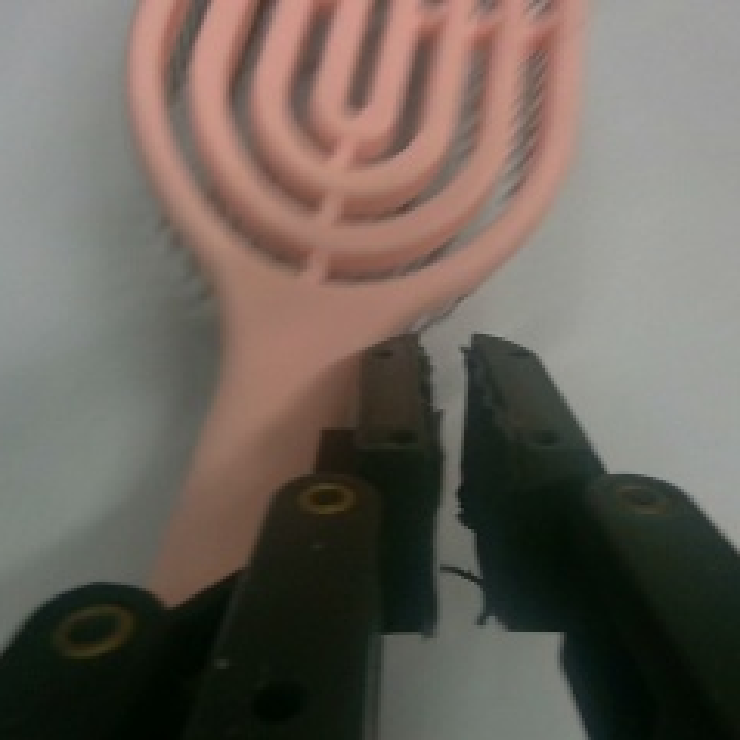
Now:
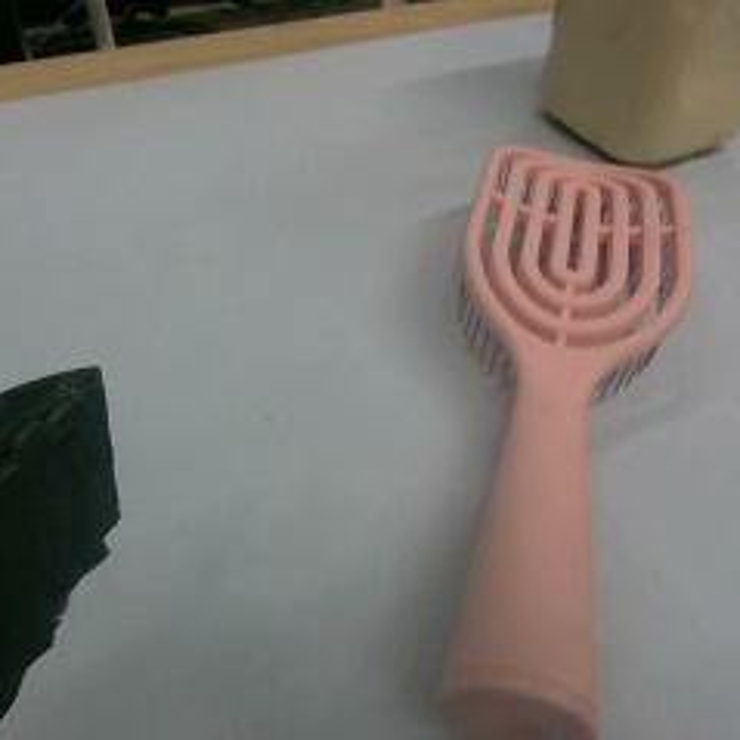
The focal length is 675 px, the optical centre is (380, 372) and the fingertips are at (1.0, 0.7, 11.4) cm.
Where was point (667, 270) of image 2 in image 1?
[532, 112]
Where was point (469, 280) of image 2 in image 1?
[139, 133]
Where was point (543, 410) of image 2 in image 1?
[257, 418]
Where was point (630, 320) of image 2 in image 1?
[450, 222]
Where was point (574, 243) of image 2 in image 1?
[367, 46]
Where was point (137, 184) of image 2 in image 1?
out of view
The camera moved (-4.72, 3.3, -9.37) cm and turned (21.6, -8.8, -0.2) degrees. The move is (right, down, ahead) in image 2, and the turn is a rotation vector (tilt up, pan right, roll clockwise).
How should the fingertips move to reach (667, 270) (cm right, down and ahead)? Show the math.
In image 1: (532, 112)
Lens distortion: small
Corrected for the turn = (532, 112) rotated by (-21.6, 8.8, 0.2) degrees = (632, 374)
Disparity in y = 374 - 270 = 104 px
Pixels from centre = 374 - 372 = 2 px
Depth = (focal length × move down - pixels from centre × move ahead) / disparity = (675 × 3.3 - 2 × (-9.37)) / 104 = (2227.5 - (-18.74)) / 104 = 2246.24 / 104 = 21.6 cm
Right of the camera = (x - centre x) × depth / focal length = (667 - 380) × 21.6 / 675 = 9.2 cm
Down from the camera = (y - centre y) × depth / focal length = (270 - 372) × 21.6 / 675 = -3.3 cm
From the fingertips = (right, down, depth) - fingertips = (9.2, -3.3, 21.6) - (1.0, 0.7, 11.4) = (8.2, -4.0, 10.2) cm
If I closed now, would that point be between the fingertips? no
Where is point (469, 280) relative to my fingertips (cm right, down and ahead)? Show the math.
In image 1: (139, 133)
Lens distortion: small
Corrected for the turn = (139, 133) rotated by (-21.6, 8.8, 0.2) degrees = (262, 401)
Disparity in x = 262 - 469 = -207 px
Pixels from centre = 262 - 380 = -118 px
Depth = (focal length × move right - pixels from centre × move ahead) / disparity = (675 × (-4.72) - (-118) × (-9.37)) / (-207) = (-3186 - 1105.66) / (-207) = -4291.66 / (-207) = 20.7 cm
Right of the camera = (x - centre x) × depth / focal length = (469 - 380) × 20.7 / 675 = 2.7 cm
Down from the camera = (y - centre y) × depth / focal length = (280 - 372) × 20.7 / 675 = -2.8 cm
From the fingertips = (right, down, depth) - fingertips = (2.7, -2.8, 20.7) - (1.0, 0.7, 11.4) = (1.7, -3.5, 9.3) cm
If I closed now, would that point be between the fingertips? no
